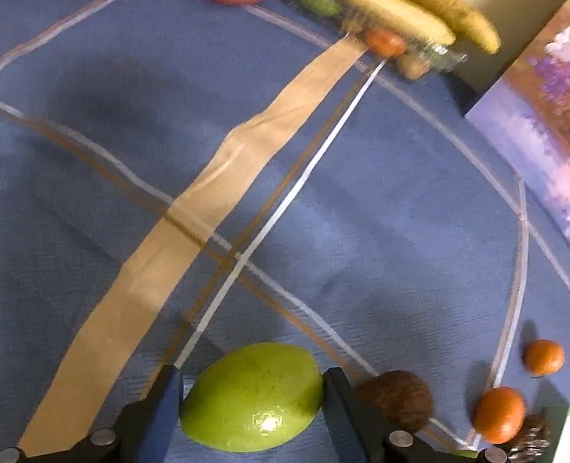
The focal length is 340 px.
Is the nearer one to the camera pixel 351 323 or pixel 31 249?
pixel 31 249

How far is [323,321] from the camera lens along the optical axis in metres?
0.161

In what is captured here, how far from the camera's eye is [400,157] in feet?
0.757

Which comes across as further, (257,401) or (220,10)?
(220,10)

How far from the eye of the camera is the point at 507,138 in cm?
29.6

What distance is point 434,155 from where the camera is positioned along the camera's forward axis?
24.9 cm

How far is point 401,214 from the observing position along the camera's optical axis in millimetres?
207

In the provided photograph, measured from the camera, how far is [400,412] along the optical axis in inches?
5.21

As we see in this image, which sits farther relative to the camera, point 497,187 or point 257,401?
point 497,187

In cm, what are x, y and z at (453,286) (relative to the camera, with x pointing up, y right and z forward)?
(-3.2, 11.4, 20.2)

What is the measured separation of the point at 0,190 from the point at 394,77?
31.8 cm

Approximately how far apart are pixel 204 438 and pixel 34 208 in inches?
5.30

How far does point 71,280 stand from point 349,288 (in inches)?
5.44

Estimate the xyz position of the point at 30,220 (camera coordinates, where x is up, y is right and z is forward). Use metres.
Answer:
(0.010, -0.123, 0.130)

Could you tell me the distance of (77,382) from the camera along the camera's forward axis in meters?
0.111

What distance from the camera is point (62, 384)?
108 mm

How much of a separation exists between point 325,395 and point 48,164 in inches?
6.78

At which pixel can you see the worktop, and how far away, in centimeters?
(25,229), 12.7 centimeters

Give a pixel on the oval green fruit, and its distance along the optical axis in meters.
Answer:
(252,404), 0.090 meters
